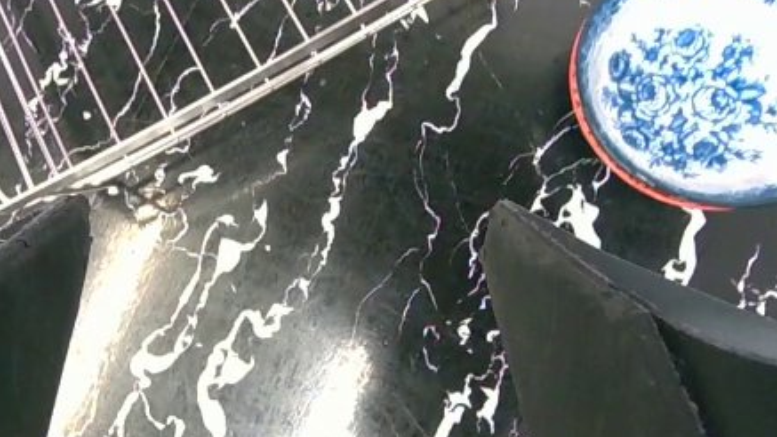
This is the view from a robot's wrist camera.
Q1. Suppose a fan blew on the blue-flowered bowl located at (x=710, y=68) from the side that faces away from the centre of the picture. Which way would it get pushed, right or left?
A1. Left.

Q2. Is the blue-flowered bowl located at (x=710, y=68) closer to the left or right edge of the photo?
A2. Right.

